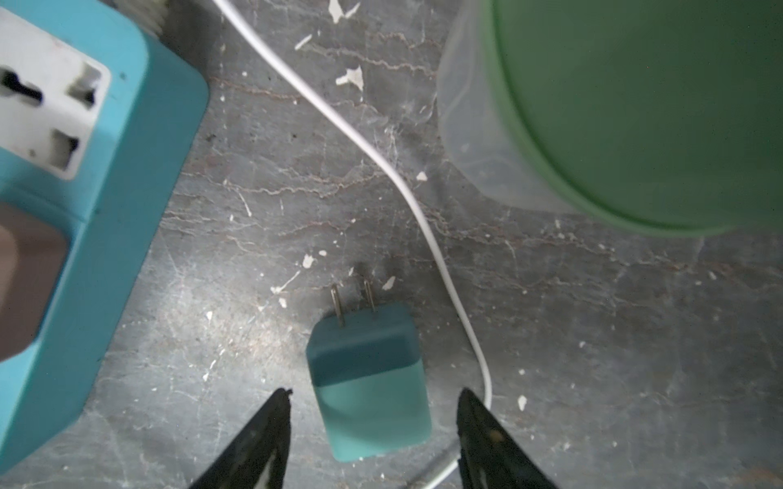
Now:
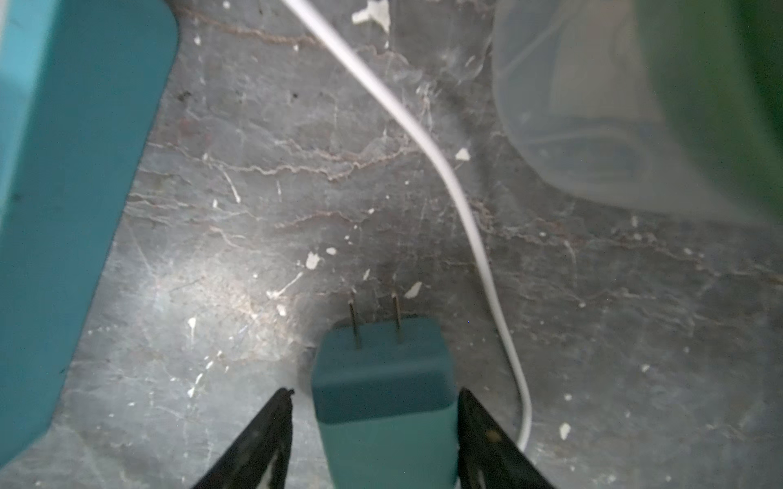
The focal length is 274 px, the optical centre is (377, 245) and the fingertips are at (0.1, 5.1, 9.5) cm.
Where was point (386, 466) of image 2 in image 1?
[368, 420]
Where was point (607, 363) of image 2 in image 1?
[550, 340]
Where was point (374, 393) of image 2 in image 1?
[356, 358]
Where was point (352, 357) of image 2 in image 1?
[338, 333]
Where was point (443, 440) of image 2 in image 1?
[414, 389]
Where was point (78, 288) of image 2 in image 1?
[121, 286]
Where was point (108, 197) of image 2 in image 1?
[151, 214]
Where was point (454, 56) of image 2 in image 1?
[410, 106]
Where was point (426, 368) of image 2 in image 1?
[396, 334]
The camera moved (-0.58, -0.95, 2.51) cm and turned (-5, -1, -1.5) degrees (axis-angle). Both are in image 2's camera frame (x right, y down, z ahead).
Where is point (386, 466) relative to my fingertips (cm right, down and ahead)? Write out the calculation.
Same point in image 1: (368, 420)
Lens distortion: small
With the camera's turn undone = (368, 420) rotated by (5, 1, 1.5) degrees = (369, 388)
Parallax in y = 388 - 466 = -78 px
Pixels from centre = 388 - 245 = 143 px
Depth = (focal length * move down - pixels from centre * move ahead) / parallax = (274 * (-0.95) - 143 * 2.51) / (-78) = (-260.3 - 358.93) / (-78) = -619.23 / (-78) = 7.9 cm
Right of the camera ~ 0.3 cm
Down from the camera ~ 6.0 cm
Offset = (right, down, depth) - fingertips = (0.3, 6.0, 7.9) - (0.1, 5.1, 9.5) = (0.2, 0.9, -1.6) cm
Between the fingers? yes
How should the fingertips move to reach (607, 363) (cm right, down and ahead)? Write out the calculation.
Same point in image 1: (550, 340)
Lens distortion: small
With the camera's turn undone = (550, 340) rotated by (5, 1, 1.5) degrees = (550, 319)
Parallax in x = 550 - 607 = -57 px
Pixels from centre = 550 - 377 = 173 px
Depth = (focal length * move right - pixels from centre * move ahead) / parallax = (274 * (-0.58) - 173 * 2.51) / (-57) = (-158.92 - 434.23) / (-57) = -593.15 / (-57) = 10.4 cm
Right of the camera ~ 8.8 cm
Down from the camera ~ 4.2 cm
Offset = (right, down, depth) - fingertips = (8.8, 4.2, 10.4) - (0.1, 5.1, 9.5) = (8.7, -0.9, 0.9) cm
Between the fingers? no
